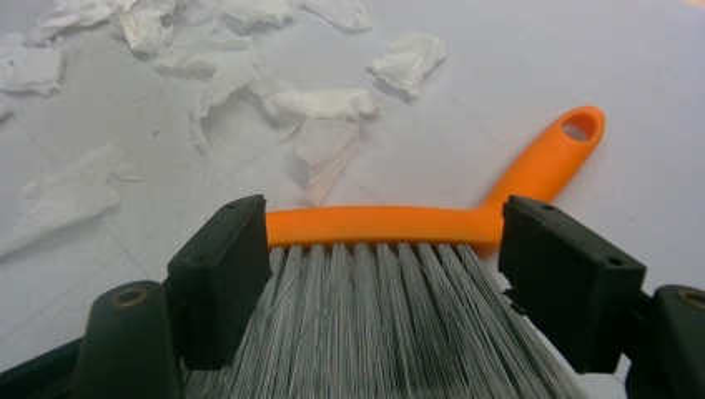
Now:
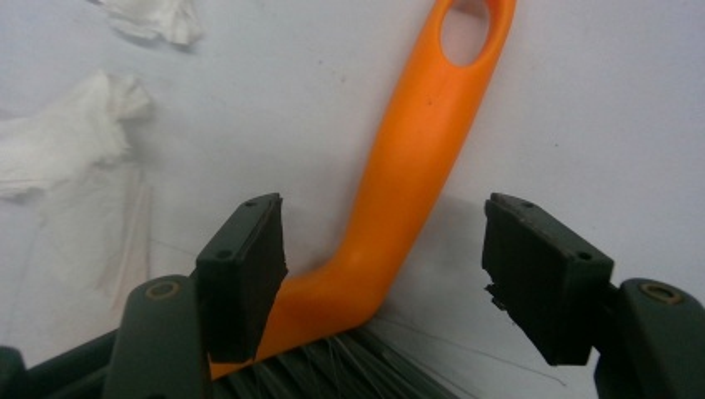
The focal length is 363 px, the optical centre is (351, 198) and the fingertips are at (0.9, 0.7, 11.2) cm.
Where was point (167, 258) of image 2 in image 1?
[345, 186]
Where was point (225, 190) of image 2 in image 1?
[402, 166]
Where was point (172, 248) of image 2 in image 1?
[352, 182]
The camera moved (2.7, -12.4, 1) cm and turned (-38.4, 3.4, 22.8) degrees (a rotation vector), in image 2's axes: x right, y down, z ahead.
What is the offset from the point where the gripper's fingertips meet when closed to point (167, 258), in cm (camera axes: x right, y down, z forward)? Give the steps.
Same point in image 1: (345, 186)
Lens distortion: small
Without the rotation = (345, 186) rotated by (38.4, -3.4, -22.8) degrees = (253, -91)
Shift in y = -91 − 258 = -349 px
Pixels from centre = -91 − 198 = -289 px
Depth = (focal length × move down − pixels from centre × move ahead) ÷ shift = (363 × (-12.4) − (-289) × 1) ÷ (-349) = (-4501.2 − (-289)) ÷ (-349) = -4212.2 ÷ (-349) = 12.1 cm
Right of the camera = (x − centre x) × depth ÷ focal length = (167 − 351) × 12.1 ÷ 363 = -6.1 cm
Down from the camera = (y − centre y) × depth ÷ focal length = (258 − 198) × 12.1 ÷ 363 = 2.0 cm
Offset = (right, down, depth) − fingertips = (-6.1, 2.0, 12.1) − (0.9, 0.7, 11.2) = (-7.0, 1.3, 0.9) cm
If I closed now, would that point be between the fingertips? no
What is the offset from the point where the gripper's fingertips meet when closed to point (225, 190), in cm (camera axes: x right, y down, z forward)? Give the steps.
Same point in image 1: (402, 166)
Lens distortion: small
Without the rotation = (402, 166) rotated by (38.4, -3.4, -22.8) degrees = (310, -159)
Shift in y = -159 − 190 = -349 px
Pixels from centre = -159 − 198 = -357 px
Depth = (focal length × move down − pixels from centre × move ahead) ÷ shift = (363 × (-12.4) − (-357) × 1) ÷ (-349) = (-4501.2 − (-357)) ÷ (-349) = -4144.2 ÷ (-349) = 11.9 cm
Right of the camera = (x − centre x) × depth ÷ focal length = (225 − 351) × 11.9 ÷ 363 = -4.1 cm
Down from the camera = (y − centre y) × depth ÷ focal length = (190 − 198) × 11.9 ÷ 363 = -0.3 cm
Offset = (right, down, depth) − fingertips = (-4.1, -0.3, 11.9) − (0.9, 0.7, 11.2) = (-5.0, -1.0, 0.7) cm
If I closed now, would that point be between the fingertips? no
